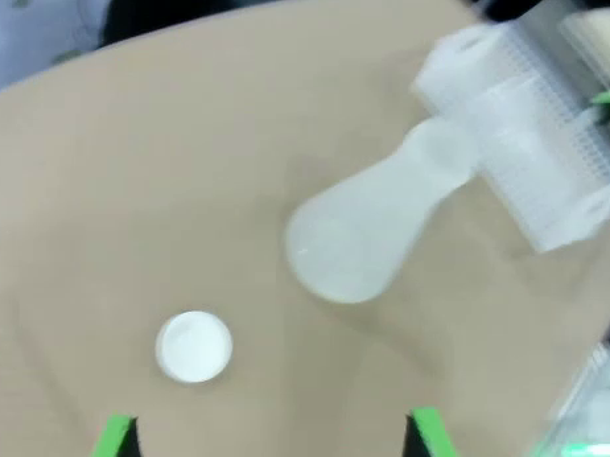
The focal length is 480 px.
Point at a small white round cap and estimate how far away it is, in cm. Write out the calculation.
Position in the image: (194, 346)
Opposite edges: (156, 347), (231, 347)
Span in pixels = 231 - 156 = 75 px
True span ≈ 5.8 cm
Distance = focal length · true span / span in pixels = 480 · 5.8 / 75 = 37.1 cm
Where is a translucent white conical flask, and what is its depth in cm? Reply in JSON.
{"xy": [362, 230], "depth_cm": 38.7}
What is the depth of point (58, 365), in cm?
32.4
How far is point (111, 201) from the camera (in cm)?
37.7
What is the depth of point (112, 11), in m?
1.02
